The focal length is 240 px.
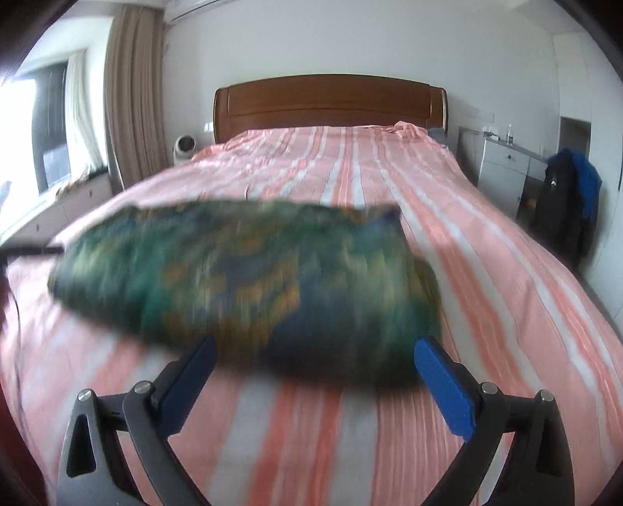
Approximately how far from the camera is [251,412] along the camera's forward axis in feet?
0.515

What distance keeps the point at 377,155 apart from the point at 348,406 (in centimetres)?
134.5

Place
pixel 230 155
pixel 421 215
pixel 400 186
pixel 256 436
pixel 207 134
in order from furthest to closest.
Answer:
pixel 207 134, pixel 230 155, pixel 400 186, pixel 421 215, pixel 256 436

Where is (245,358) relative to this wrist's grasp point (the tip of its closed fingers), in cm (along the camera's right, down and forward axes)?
(-5.7, 3.8, 5.1)

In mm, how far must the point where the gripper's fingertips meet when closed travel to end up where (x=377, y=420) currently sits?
100

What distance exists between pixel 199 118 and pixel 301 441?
8.028 feet

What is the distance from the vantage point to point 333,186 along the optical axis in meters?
0.694

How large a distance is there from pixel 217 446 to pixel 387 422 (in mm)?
133

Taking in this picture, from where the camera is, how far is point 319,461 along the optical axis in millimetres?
127

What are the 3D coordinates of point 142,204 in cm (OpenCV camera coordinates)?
(-58.4, -21.4, 64.4)

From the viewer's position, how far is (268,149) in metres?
1.341

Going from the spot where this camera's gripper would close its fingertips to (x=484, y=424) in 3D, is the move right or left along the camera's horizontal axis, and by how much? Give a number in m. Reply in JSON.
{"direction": "right", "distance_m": 0.050}

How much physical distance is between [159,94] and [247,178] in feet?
6.587

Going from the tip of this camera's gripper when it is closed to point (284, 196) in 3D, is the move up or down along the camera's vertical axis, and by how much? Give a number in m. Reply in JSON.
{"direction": "up", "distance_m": 0.227}

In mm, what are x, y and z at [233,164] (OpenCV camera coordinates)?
(-403, -519, 1082)

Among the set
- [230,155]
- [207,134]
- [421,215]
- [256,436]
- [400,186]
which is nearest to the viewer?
[256,436]

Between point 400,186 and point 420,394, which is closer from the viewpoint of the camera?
point 420,394

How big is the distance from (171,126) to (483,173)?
2.764 meters

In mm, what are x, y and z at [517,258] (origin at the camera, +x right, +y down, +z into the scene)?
(398, -18, 339)

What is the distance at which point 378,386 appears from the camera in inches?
6.79

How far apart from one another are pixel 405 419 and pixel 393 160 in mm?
1269

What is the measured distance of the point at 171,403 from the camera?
0.062 metres

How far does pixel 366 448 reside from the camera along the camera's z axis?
0.448 feet

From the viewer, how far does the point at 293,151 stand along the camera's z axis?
128.1cm

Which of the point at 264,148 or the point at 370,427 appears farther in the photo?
the point at 264,148

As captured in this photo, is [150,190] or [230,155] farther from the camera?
[230,155]

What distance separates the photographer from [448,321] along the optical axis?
0.246m
